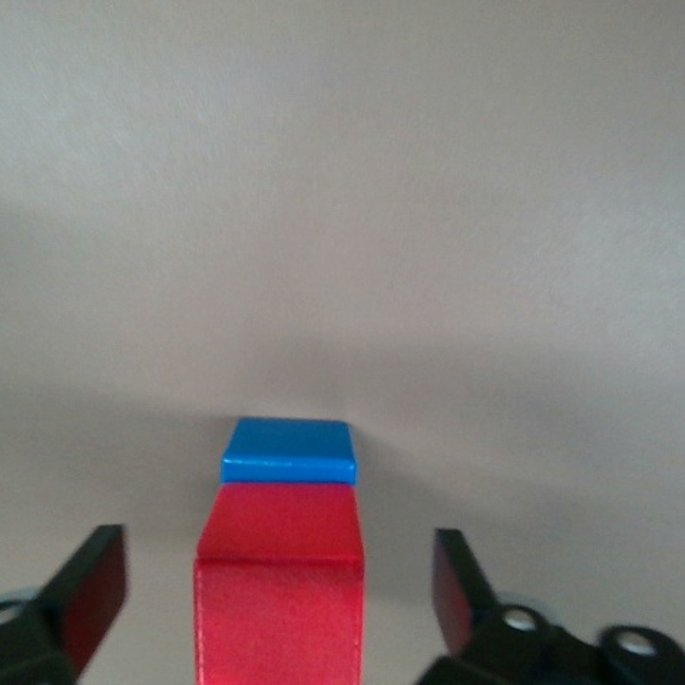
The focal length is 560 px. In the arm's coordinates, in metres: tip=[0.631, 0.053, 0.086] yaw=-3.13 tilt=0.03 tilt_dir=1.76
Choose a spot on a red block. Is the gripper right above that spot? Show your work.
Red block: at (278, 585)
Where the gripper would land: (285, 545)
Offset right in the image ≈ -0.001 m
Offset up in the image ≈ -0.003 m
Image right, in the arm's axes = (cos(yaw), sin(yaw)) = (cos(-3.13), sin(-3.13)) = (-1.000, -0.012)
Image up, in the arm's axes = (-sin(yaw), cos(yaw)) = (0.012, -1.000)
Move = offset right × image right + offset up × image up = -0.001 × (-1.000, -0.012) + (-0.003) × (0.012, -1.000) = (0.001, 0.003) m
Goal = tip + move = (0.631, 0.053) + (0.001, 0.003) = (0.632, 0.056) m
Length of the move = √(0.001² + 0.003²) = 0.003 m
Lined up (within 0.02 m)? 0.003 < 0.02, so yes
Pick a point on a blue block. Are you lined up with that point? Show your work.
Blue block: at (287, 449)
Where the gripper would land: (285, 545)
Offset right in the image ≈ -0.001 m
Offset up in the image ≈ 0.013 m
Image right, in the arm's axes = (cos(yaw), sin(yaw)) = (cos(-3.13), sin(-3.13)) = (-1.000, -0.012)
Image up, in the arm's axes = (-sin(yaw), cos(yaw)) = (0.012, -1.000)
Move = offset right × image right + offset up × image up = -0.001 × (-1.000, -0.012) + 0.013 × (0.012, -1.000) = (0.001, -0.013) m
Goal = tip + move = (0.631, 0.053) + (0.001, -0.013) = (0.632, 0.040) m
Length of the move = √(0.001² + (-0.013)²) = 0.013 m
Lined up (within 0.02 m)? 0.013 < 0.02, so yes
